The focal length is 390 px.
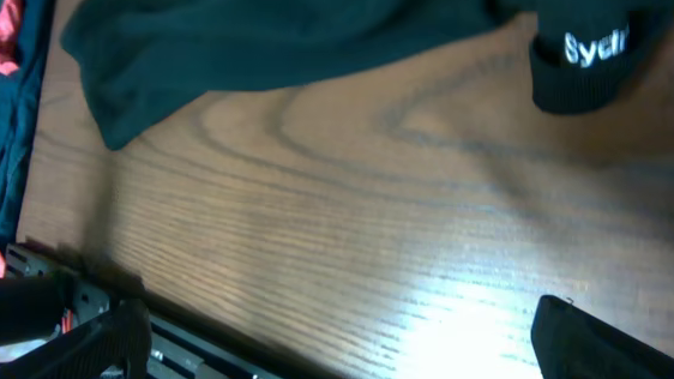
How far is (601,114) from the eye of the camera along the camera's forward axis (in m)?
0.173

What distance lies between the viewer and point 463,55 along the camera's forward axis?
211 millimetres

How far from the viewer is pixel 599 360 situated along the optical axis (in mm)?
70

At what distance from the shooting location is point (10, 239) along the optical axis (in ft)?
1.795

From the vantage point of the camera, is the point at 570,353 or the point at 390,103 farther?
the point at 390,103

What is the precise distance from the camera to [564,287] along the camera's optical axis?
17.5 cm

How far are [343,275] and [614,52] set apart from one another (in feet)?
0.571

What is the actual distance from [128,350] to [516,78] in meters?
0.197

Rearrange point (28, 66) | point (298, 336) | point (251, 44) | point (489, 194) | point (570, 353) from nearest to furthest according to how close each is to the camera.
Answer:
1. point (570, 353)
2. point (489, 194)
3. point (298, 336)
4. point (251, 44)
5. point (28, 66)

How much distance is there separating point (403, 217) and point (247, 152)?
13.9 cm

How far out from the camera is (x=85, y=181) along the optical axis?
44.7cm

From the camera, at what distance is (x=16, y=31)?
55.5 centimetres

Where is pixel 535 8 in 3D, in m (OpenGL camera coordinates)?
(0.099, 0.090, -0.192)

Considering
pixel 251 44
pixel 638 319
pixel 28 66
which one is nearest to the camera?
pixel 638 319

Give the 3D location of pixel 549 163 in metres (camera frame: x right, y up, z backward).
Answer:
(0.101, 0.012, -0.183)

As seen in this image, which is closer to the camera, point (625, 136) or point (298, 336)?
point (625, 136)

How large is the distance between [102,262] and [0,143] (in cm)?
30.9

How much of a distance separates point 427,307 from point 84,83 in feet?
1.480

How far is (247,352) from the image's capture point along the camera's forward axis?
274 mm

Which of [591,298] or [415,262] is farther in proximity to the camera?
[415,262]

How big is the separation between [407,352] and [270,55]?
21.3 cm

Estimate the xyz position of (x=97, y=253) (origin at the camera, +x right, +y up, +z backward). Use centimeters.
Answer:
(-25.7, -6.9, -41.6)

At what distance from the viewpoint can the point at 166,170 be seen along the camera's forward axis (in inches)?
14.08
